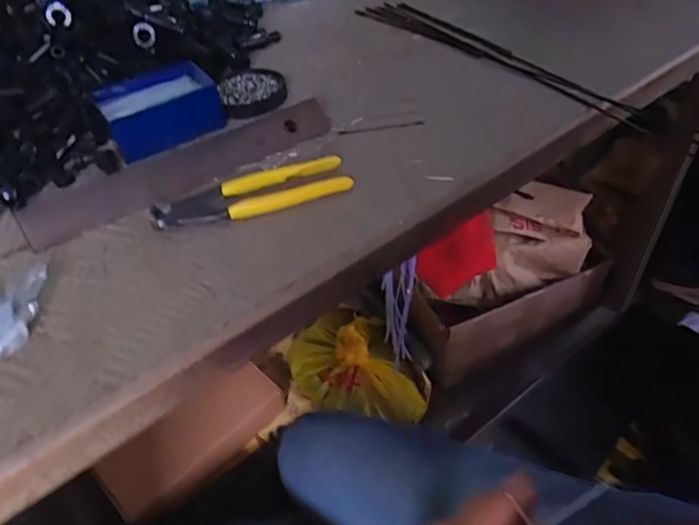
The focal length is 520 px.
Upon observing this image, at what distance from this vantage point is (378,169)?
46.1 cm

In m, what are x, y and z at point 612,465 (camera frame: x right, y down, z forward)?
(0.534, 0.411, 1.054)

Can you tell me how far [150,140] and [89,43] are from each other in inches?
7.20

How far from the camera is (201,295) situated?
0.37 metres

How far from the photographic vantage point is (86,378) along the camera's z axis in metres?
0.33

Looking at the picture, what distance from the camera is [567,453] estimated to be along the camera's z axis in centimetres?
109.8

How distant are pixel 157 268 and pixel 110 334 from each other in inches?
2.51

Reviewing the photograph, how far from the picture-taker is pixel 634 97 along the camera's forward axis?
624 mm

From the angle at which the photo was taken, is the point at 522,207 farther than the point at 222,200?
Yes

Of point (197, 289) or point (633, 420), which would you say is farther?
point (633, 420)

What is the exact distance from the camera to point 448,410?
114.7cm

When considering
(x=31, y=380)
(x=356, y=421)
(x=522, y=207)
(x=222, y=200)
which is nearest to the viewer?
(x=31, y=380)

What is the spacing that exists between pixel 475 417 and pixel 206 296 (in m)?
0.92

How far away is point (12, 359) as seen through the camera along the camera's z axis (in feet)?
1.14

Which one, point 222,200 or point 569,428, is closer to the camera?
point 222,200

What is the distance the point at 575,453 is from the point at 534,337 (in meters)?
0.25

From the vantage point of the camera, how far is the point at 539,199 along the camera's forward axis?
1080 millimetres

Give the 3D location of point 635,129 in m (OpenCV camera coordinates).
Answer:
(0.661, -0.306, 1.200)

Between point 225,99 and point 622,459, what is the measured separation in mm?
1013

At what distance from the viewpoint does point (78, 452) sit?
34.4 centimetres

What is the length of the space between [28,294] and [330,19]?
590 millimetres

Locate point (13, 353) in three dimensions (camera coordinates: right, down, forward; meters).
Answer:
(-0.227, 0.061, 0.352)

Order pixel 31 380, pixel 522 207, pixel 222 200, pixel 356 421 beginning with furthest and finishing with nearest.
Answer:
pixel 522 207, pixel 356 421, pixel 222 200, pixel 31 380
